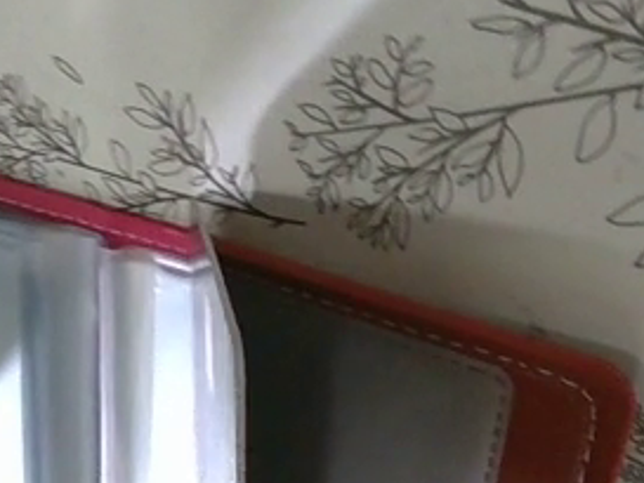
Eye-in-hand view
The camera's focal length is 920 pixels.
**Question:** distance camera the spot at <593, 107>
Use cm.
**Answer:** The camera is 10.2 cm from the spot at <593, 107>.

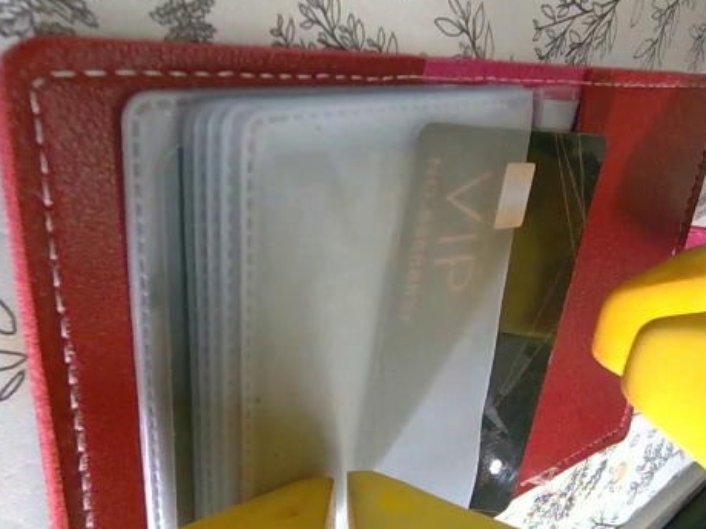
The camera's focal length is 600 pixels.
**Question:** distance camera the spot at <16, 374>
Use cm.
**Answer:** The camera is 6.7 cm from the spot at <16, 374>.

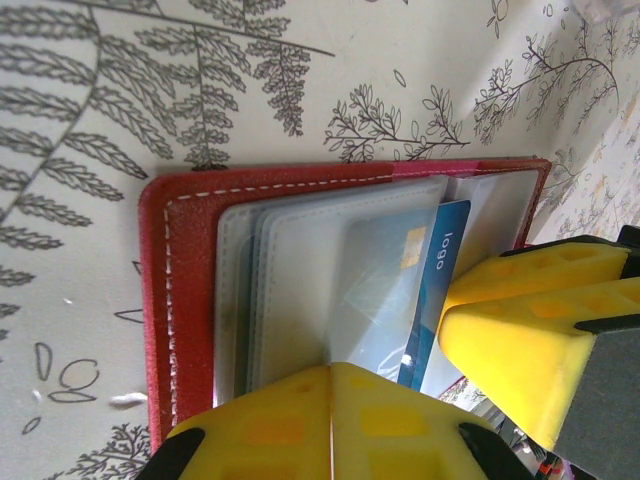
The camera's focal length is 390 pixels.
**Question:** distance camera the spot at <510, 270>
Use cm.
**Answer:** The camera is 13.5 cm from the spot at <510, 270>.

